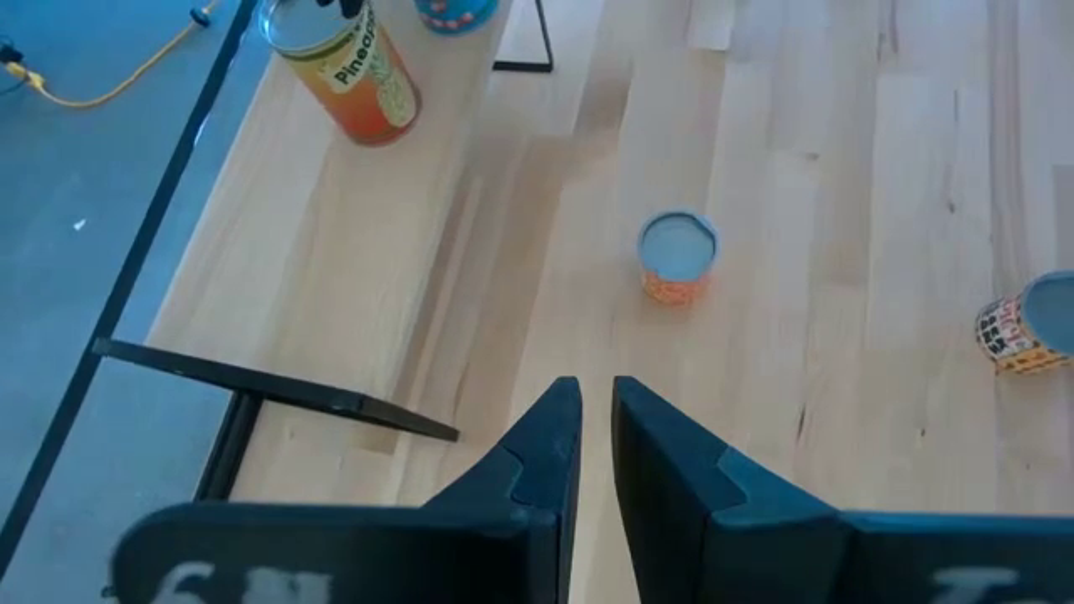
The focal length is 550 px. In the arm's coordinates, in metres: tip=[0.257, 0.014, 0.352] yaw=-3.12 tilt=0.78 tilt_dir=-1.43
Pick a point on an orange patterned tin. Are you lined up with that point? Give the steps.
Orange patterned tin: pixel (1024, 329)
Spot straight below the gripper: (612, 513)
Offset right in the image ≈ 0.303 m
Offset up in the image ≈ 0.114 m
Image right, in the arm's axes = (cos(yaw), sin(yaw)) = (cos(-3.12), sin(-3.12)) = (-1.000, -0.022)
Image up, in the arm's axes = (-sin(yaw), cos(yaw)) = (0.022, -1.000)
Move = offset right * image right + offset up * image up = 0.303 * (-1.000, -0.022) + 0.114 * (0.022, -1.000) = (-0.300, -0.121) m
Goal = tip + move = (0.257, 0.014) + (-0.300, -0.121) = (-0.043, -0.107) m
Length of the move = sqrt((-0.300)^2 + (-0.121)^2) = 0.323 m
Lined up (within 0.02 m)? 0.323 >= 0.02, so no
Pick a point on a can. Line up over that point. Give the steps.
Can: pixel (677, 240)
Spot straight below the gripper: (612, 513)
Offset right in the image ≈ 0.066 m
Offset up in the image ≈ 0.208 m
Image right, in the arm's axes = (cos(yaw), sin(yaw)) = (cos(-3.12), sin(-3.12)) = (-1.000, -0.022)
Image up, in the arm's axes = (-sin(yaw), cos(yaw)) = (0.022, -1.000)
Move = offset right * image right + offset up * image up = 0.066 * (-1.000, -0.022) + 0.208 * (0.022, -1.000) = (-0.061, -0.209) m
Goal = tip + move = (0.257, 0.014) + (-0.061, -0.209) = (0.196, -0.195) m
Length of the move = sqrt((-0.061)^2 + (-0.209)^2) = 0.218 m
Lined up before the move (within 0.02 m)? 0.218 >= 0.02, so no
